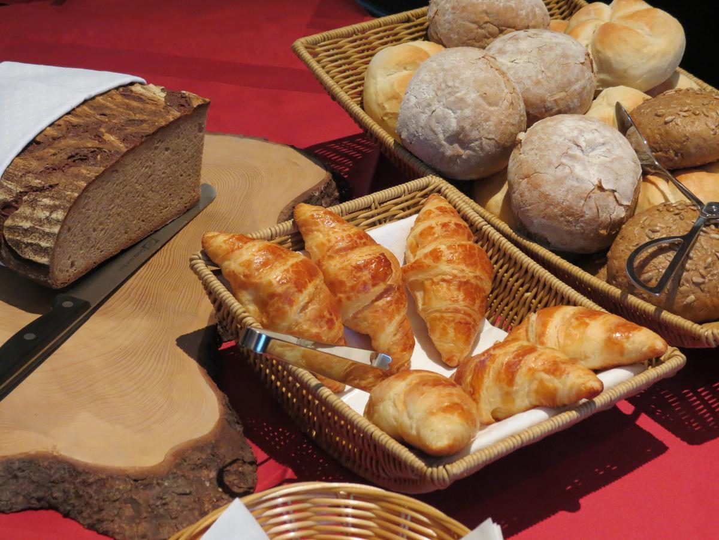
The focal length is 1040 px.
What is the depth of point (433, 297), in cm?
75.1
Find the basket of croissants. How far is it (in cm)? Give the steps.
Position in the image: (431, 331)
Endpoints: (190, 263), (668, 374)
Size in the image = √((668 - 190)² + (374 - 263)²) = 491 px
True size ≈ 33.5 cm
Depth = focal length · true size / size in the image = 1040 · 33.5 / 491 = 71.0 cm
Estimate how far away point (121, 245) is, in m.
0.858
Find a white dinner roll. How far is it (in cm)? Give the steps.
Position in the image: (573, 182)
Endpoints: (560, 114), (587, 252)
Size in the image = √((587 - 560)² + (252 - 114)²) = 141 px
True size ≈ 10.7 cm
Depth = focal length · true size / size in the image = 1040 · 10.7 / 141 = 78.9 cm
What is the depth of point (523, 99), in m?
0.866
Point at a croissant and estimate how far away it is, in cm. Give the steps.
Position in the image: (446, 278)
Endpoints: (434, 194), (459, 360)
Size in the image = √((459 - 434)² + (360 - 194)²) = 168 px
True size ≈ 12.3 cm
Depth = focal length · true size / size in the image = 1040 · 12.3 / 168 = 76.1 cm
